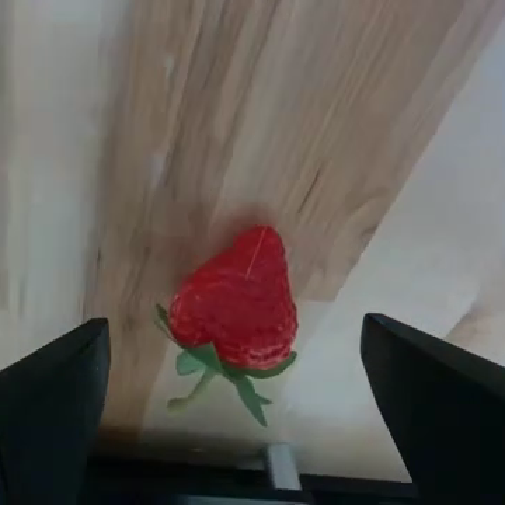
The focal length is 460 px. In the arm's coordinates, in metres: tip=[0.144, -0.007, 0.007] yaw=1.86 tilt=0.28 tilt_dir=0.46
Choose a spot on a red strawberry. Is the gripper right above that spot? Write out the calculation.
Red strawberry: pixel (233, 310)
Going straight down, the gripper lands at: (234, 336)
Error right in the image ≈ -0.002 m
Error up in the image ≈ 0.009 m
Image right, in the arm's axes = (cos(yaw), sin(yaw)) = (cos(1.86), sin(1.86)) = (-0.285, 0.958)
Image up, in the arm's axes = (-sin(yaw), cos(yaw)) = (-0.958, -0.285)
Move = error right × image right + error up × image up = -0.002 × (-0.285, 0.958) + 0.009 × (-0.958, -0.285) = (-0.008, -0.004) m
New position = tip + move = (0.144, -0.007) + (-0.008, -0.004) = (0.136, -0.011) m
Distance to move = √((-0.008)² + (-0.004)²) = 0.009 m
Lined up (within 0.02 m)? 0.009 < 0.02, so yes
